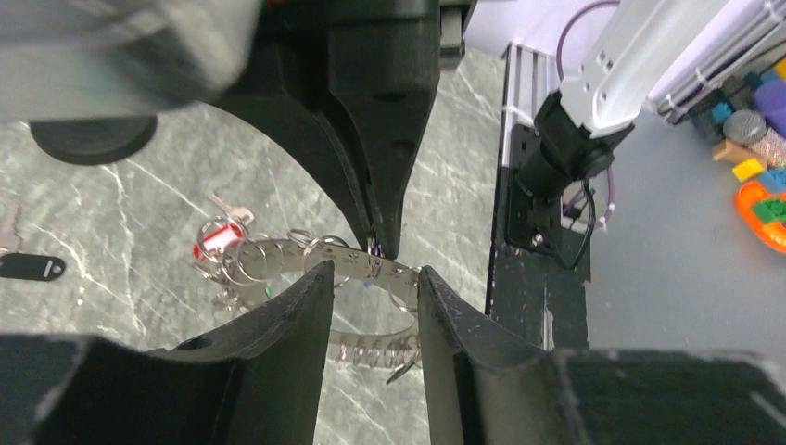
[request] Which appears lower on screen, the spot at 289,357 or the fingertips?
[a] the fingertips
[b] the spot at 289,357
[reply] [b]
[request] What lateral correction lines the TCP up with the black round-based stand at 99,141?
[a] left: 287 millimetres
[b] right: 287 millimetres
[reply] [a]
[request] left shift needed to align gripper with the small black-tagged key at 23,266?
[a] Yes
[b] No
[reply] [a]
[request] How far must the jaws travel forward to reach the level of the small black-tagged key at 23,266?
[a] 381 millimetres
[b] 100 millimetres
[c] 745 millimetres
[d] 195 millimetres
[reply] [b]
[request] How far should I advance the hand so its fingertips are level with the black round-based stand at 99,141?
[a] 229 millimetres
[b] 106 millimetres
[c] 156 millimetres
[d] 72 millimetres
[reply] [a]
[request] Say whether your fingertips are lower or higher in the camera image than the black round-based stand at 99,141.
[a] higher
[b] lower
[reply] [b]
